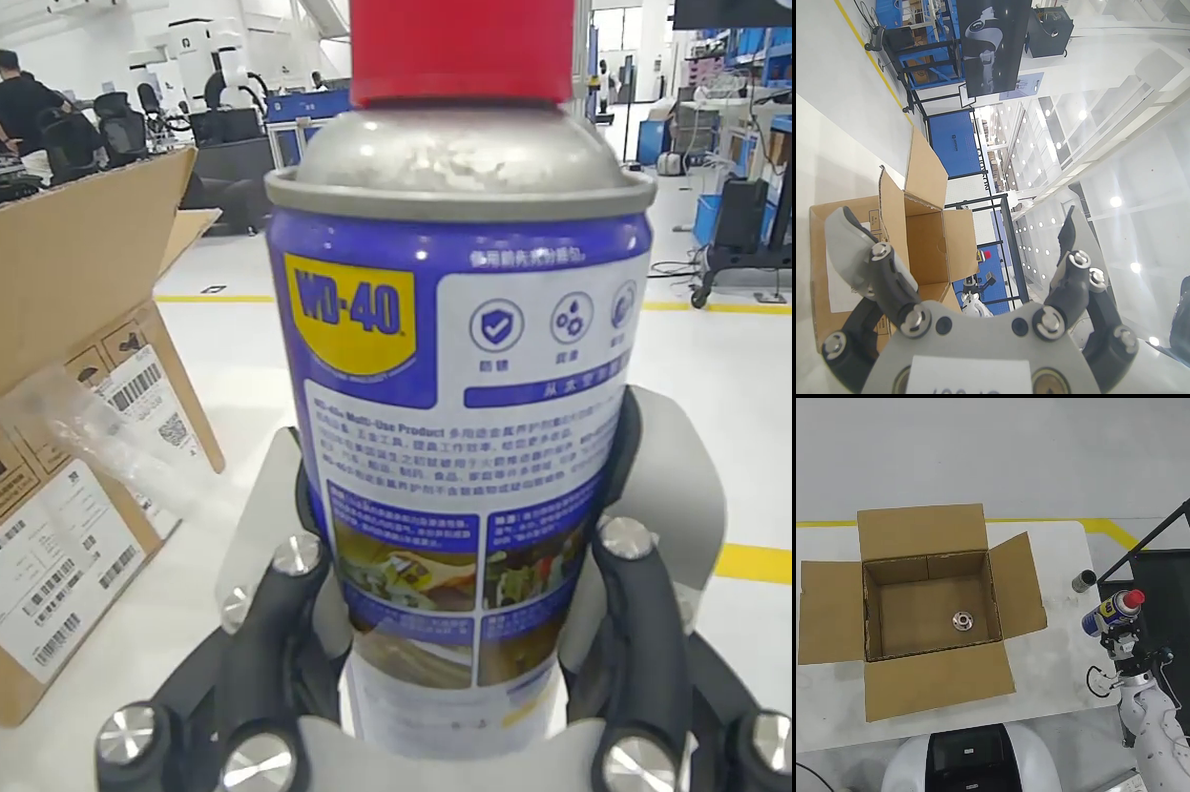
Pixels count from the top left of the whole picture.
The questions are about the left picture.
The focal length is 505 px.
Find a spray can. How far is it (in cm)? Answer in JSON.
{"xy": [455, 336], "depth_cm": 6.6}
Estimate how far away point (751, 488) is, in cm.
133.8
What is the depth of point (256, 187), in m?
4.301
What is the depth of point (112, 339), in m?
0.325
